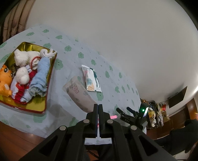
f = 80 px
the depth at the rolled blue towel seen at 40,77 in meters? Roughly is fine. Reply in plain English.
Estimated at 0.16 m.
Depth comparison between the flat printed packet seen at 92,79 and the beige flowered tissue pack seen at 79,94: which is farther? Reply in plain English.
The flat printed packet sits farther back.
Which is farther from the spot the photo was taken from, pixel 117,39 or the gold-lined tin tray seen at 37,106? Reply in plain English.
Probably pixel 117,39.
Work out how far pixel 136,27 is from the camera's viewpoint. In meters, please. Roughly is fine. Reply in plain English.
Estimated at 0.42 m.
